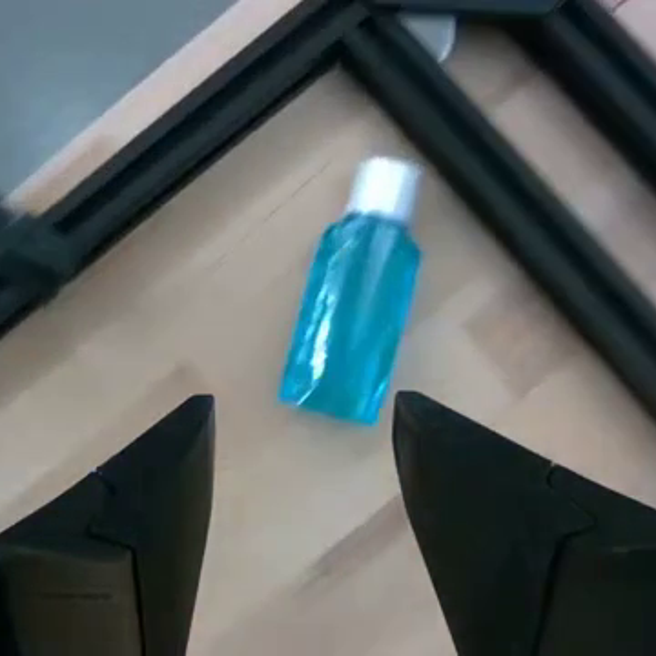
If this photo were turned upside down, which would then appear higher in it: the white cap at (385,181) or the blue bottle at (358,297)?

The blue bottle

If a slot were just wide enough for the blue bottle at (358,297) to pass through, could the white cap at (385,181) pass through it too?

Yes

